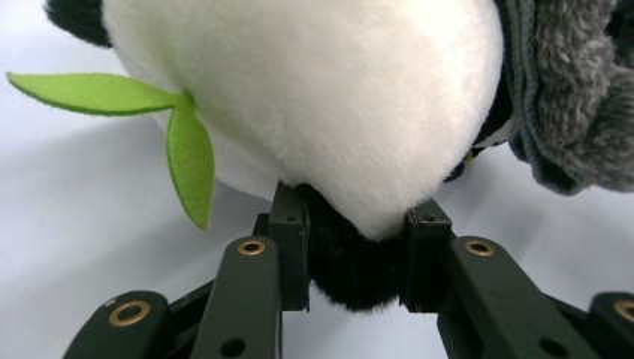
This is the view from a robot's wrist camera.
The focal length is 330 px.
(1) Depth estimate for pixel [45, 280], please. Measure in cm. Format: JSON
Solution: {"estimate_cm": 11.4}
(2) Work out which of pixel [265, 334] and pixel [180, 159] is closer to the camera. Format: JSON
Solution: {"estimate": "pixel [265, 334]"}
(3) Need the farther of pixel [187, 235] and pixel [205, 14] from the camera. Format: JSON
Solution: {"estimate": "pixel [187, 235]"}
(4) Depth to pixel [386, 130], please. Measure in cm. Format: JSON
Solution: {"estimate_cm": 7.8}
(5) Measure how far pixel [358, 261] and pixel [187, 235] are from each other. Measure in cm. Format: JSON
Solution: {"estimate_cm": 8.7}
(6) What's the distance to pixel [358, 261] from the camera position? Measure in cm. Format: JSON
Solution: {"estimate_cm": 8.5}
